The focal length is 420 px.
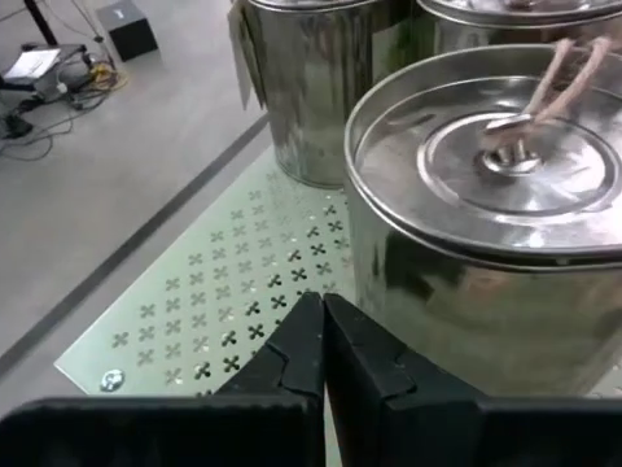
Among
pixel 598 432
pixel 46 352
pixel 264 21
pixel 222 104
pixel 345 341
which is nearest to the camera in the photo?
pixel 598 432

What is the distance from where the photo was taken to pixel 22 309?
1.537 m

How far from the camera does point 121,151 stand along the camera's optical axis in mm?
2188

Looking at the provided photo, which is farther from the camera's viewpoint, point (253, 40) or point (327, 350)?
point (253, 40)

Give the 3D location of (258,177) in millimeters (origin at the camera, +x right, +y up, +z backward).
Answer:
(-29, 31, -232)

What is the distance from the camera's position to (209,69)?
277.3 cm

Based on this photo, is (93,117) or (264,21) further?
(93,117)

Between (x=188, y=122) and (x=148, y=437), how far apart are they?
7.920 ft

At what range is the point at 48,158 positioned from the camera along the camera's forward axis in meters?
2.288

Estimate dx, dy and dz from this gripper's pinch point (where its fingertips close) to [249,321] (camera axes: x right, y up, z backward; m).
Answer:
(-0.031, -0.019, -0.075)

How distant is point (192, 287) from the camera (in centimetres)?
20.0

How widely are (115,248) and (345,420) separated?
177.2 centimetres

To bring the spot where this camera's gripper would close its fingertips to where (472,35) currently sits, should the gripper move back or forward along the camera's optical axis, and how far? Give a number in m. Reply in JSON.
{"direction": "forward", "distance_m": 0.033}

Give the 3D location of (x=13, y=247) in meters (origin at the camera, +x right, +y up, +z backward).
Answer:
(-1.335, -0.061, -1.788)

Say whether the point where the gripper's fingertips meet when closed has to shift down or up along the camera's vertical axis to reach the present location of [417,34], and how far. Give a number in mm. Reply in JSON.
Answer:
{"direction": "up", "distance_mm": 95}

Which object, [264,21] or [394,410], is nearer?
[394,410]

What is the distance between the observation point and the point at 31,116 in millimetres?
2518

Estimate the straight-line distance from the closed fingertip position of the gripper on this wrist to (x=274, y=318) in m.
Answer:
0.080

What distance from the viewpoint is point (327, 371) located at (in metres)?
0.089

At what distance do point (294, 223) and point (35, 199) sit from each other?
2286 millimetres

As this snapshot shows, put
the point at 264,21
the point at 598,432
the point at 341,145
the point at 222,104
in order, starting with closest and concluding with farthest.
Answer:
the point at 598,432, the point at 264,21, the point at 341,145, the point at 222,104

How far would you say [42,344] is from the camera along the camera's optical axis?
56.12 inches

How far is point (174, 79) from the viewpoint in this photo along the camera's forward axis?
273.2cm

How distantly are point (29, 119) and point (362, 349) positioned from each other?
3078 mm

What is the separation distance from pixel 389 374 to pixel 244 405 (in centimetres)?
3.6

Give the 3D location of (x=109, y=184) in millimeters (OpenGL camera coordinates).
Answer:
(-985, 237, -1989)

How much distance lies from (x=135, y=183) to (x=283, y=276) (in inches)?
76.73
